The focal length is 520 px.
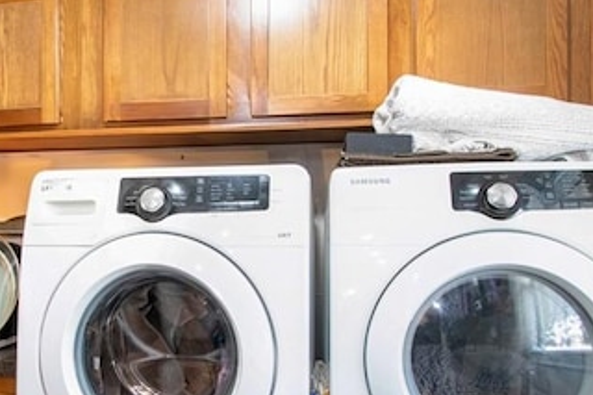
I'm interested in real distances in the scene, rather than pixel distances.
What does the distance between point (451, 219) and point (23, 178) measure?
170 cm

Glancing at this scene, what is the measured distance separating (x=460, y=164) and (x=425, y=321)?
0.34 meters

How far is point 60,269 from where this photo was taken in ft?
3.55

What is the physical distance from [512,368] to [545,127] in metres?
0.55

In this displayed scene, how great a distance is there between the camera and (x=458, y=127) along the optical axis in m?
1.31

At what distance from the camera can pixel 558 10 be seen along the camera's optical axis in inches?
66.9

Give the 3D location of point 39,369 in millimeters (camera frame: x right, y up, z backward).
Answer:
(-558, -375, -1042)

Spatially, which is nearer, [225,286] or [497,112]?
[225,286]

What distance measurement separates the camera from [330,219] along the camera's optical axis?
1.11m

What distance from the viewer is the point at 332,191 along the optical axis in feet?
3.68

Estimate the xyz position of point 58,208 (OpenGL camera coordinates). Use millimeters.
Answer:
(-548, -26, -1128)

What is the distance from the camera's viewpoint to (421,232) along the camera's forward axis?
109 cm

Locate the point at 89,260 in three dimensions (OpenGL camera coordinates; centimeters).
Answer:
(-45, -14, -108)

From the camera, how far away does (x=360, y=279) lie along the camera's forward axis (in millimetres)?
1070

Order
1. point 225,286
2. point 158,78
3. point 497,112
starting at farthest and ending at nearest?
point 158,78, point 497,112, point 225,286

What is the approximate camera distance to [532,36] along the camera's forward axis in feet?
5.58

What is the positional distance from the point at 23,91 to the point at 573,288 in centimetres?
167

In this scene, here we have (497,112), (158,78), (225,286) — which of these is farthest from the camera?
(158,78)

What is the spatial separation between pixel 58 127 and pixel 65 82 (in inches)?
6.0

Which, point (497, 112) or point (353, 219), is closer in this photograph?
point (353, 219)

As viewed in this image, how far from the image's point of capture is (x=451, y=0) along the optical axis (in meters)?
1.71

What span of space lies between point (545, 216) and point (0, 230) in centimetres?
163

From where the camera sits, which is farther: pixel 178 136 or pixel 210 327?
pixel 178 136
